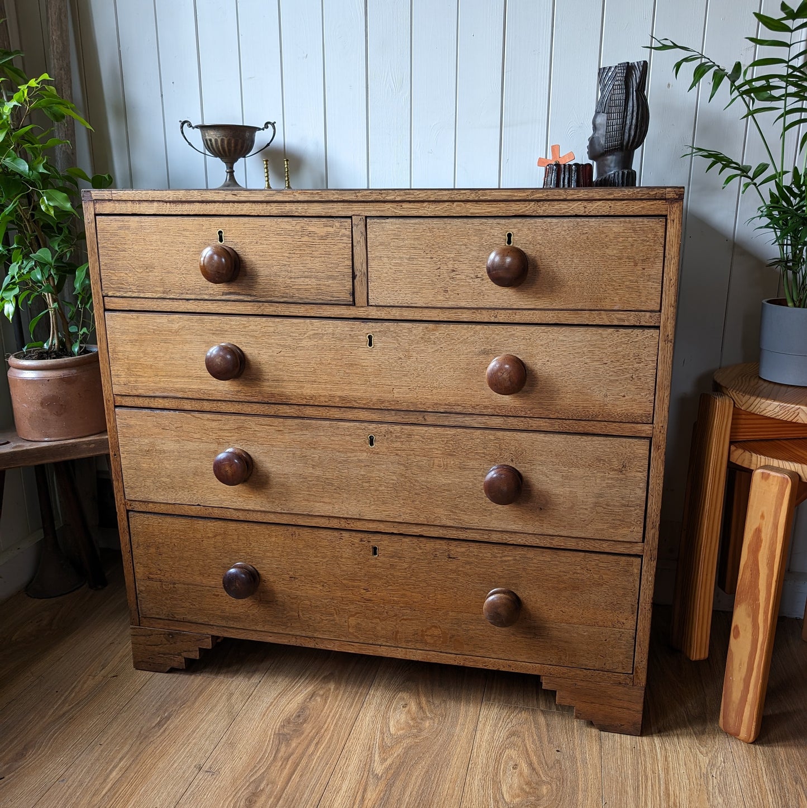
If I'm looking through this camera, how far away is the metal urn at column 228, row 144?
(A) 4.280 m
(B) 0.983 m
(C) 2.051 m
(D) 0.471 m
C
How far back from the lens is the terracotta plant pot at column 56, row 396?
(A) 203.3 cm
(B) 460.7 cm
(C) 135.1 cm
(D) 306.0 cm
A
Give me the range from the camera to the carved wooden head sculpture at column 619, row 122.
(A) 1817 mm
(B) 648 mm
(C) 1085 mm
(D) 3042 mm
A
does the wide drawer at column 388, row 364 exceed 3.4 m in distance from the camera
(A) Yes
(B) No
B
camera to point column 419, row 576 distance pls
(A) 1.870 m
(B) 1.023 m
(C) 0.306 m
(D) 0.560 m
A
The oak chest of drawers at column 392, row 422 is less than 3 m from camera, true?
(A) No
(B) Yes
B
